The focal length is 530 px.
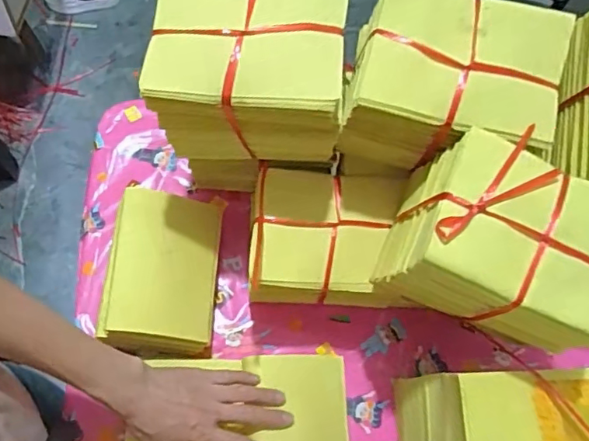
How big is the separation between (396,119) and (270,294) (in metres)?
0.266

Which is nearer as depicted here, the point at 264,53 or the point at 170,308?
the point at 264,53

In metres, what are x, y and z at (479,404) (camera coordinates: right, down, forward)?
(0.160, 0.161, 0.469)

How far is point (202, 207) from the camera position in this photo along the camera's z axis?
1.974 ft

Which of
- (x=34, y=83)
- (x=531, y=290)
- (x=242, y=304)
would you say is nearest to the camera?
(x=531, y=290)

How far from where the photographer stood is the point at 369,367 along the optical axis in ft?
2.039

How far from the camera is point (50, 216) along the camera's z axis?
1369 millimetres

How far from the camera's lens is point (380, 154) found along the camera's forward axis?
1.755ft

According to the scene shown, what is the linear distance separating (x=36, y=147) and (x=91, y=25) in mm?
412

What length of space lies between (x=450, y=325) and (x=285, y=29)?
39.2cm

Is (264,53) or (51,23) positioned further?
(51,23)

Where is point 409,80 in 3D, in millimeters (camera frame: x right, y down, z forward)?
(93, -115, 453)

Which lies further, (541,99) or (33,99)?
(33,99)

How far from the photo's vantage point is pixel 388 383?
0.618 m

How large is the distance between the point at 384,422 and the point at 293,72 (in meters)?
0.400

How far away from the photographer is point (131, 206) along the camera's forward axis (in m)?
0.558

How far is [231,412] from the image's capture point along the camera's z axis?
50.2cm

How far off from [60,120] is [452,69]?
1313 mm

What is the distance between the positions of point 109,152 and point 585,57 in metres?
0.527

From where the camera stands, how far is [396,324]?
64.1cm

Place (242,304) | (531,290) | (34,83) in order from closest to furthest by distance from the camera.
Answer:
(531,290), (242,304), (34,83)

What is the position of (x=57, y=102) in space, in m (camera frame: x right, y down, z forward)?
(-0.682, -0.338, 1.485)

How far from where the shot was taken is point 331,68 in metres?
0.432
